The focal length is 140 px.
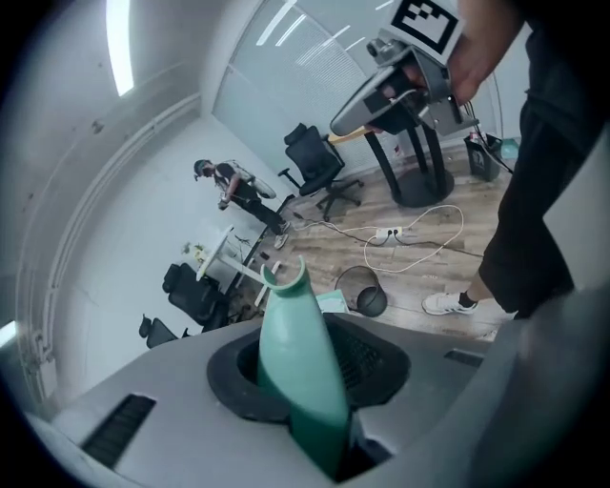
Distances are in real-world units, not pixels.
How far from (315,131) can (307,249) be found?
1500 millimetres

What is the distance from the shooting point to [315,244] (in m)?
1.584

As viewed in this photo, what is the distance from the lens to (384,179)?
4.673 feet

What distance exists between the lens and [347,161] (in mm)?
1867

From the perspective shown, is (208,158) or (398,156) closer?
(398,156)

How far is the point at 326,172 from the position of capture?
1.345 metres

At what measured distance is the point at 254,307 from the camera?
5.376ft

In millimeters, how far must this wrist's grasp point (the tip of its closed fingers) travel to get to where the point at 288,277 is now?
1486

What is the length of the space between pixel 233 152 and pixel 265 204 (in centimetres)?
121.9

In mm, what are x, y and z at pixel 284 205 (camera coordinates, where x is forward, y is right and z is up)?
(3127, -478, 870)

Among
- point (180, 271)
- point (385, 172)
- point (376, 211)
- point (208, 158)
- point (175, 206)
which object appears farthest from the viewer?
point (208, 158)

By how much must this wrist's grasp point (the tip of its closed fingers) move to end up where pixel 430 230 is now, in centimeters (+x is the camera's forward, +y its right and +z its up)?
(69.3, 84.4, 15.0)

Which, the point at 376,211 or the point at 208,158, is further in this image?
the point at 208,158

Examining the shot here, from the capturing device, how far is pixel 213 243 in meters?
1.302

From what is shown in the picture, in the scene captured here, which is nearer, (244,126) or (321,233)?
(321,233)

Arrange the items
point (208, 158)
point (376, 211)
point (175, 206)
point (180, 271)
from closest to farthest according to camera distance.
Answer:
point (376, 211)
point (180, 271)
point (175, 206)
point (208, 158)

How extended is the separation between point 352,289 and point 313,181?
1142 mm

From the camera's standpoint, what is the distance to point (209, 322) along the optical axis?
4.051 ft

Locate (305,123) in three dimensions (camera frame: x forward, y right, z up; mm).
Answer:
(1594, -6, 1624)

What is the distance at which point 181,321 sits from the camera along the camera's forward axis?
6.019 feet

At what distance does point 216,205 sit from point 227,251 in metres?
0.854

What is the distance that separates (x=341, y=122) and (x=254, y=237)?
2.824 metres

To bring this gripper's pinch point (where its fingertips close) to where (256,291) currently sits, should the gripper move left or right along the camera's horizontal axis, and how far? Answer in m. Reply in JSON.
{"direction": "left", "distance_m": 0.668}

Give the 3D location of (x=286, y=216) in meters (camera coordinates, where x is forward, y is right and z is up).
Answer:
(2.697, -0.372, 0.525)

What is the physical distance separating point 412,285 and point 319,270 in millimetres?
768

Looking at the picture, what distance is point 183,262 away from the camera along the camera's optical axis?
1967 mm

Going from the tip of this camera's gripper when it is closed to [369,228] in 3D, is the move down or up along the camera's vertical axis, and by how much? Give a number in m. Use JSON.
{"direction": "up", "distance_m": 0.193}
